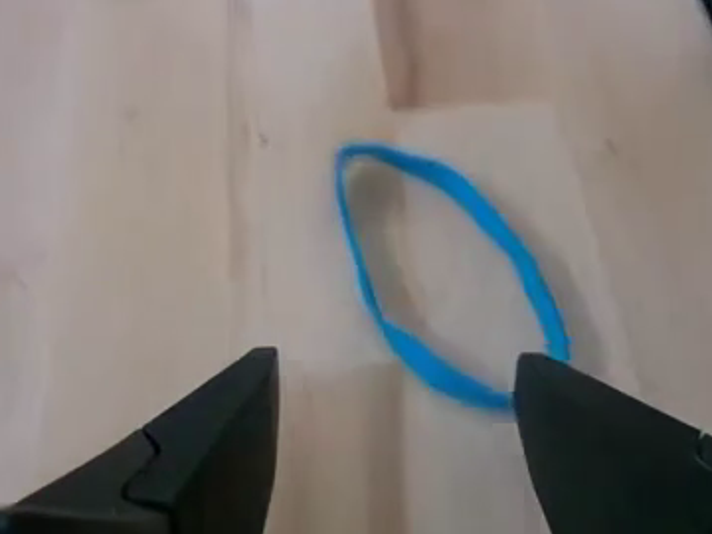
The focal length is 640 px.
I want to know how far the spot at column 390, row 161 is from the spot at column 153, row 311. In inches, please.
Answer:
Around 2.8 inches, point to point.
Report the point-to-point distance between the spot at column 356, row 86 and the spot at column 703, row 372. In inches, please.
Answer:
Roughly 4.4 inches in a straight line.
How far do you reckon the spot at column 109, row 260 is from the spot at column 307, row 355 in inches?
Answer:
Looks like 2.2 inches.
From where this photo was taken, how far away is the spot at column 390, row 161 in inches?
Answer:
It's 6.5 inches away.
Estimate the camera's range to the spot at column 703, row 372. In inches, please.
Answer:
About 5.6 inches from the camera.
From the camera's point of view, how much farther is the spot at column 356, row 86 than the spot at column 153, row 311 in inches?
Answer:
Approximately 1.1 inches.
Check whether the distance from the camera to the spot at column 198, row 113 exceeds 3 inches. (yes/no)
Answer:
yes
